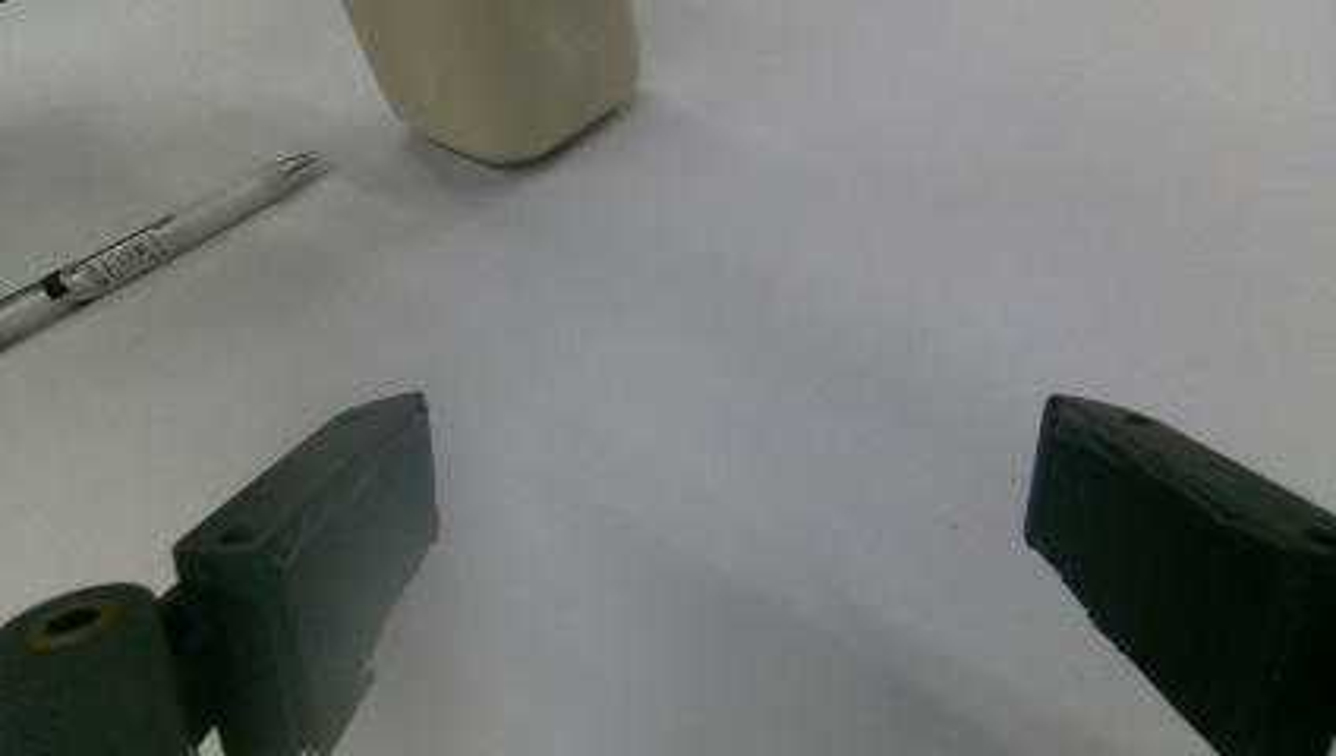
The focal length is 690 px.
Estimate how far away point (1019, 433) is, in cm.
15.5
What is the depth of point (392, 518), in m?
0.083
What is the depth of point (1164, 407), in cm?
15.4
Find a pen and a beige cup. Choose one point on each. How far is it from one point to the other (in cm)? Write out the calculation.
Pen: at (118, 263), depth ≈ 22.1 cm
Beige cup: at (502, 70), depth ≈ 21.3 cm
Offset in the image plane ≈ 14.0 cm
Depth offset = 22.1 - 21.3 = 0.8 cm
Distance = sqrt(offset in the image plane^2 + depth offset^2) = sqrt(14.0^2 + 0.8^2) = 14.0 cm
